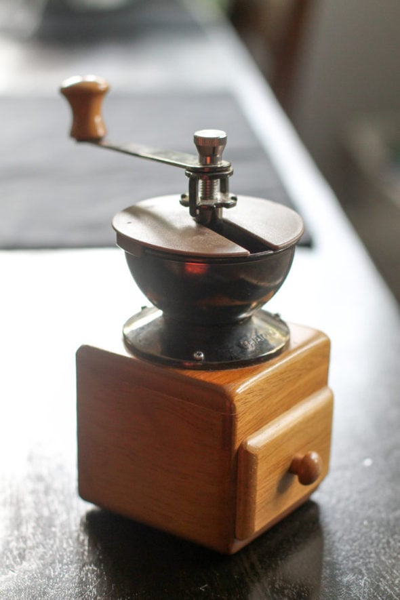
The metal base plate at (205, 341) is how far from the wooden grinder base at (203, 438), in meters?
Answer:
It's about 0.044 m.
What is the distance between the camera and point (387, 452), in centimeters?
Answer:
Depth: 68.2 cm.
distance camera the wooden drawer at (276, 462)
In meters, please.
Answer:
It's roughly 0.600 m from the lens.
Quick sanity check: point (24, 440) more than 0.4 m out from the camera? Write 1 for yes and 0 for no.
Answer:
1
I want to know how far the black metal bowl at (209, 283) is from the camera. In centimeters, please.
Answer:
The depth is 57.1 cm.
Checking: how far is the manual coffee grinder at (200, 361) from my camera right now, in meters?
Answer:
It's about 0.584 m away.
